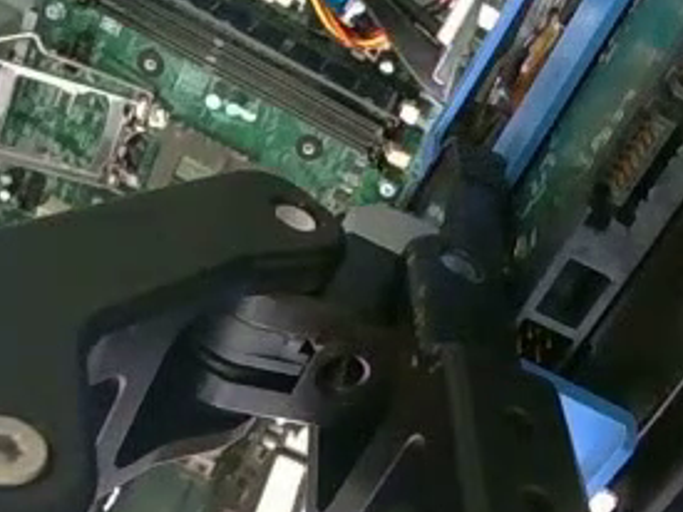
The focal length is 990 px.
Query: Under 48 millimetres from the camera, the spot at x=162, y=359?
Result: No
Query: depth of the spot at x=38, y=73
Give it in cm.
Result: Approx. 42.9 centimetres
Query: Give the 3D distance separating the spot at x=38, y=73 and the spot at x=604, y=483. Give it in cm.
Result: Approx. 36.1 centimetres
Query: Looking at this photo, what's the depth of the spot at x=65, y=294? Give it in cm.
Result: Approx. 8.7 centimetres
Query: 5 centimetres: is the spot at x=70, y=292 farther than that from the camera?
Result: Yes
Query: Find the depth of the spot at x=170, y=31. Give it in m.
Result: Approx. 0.424 metres
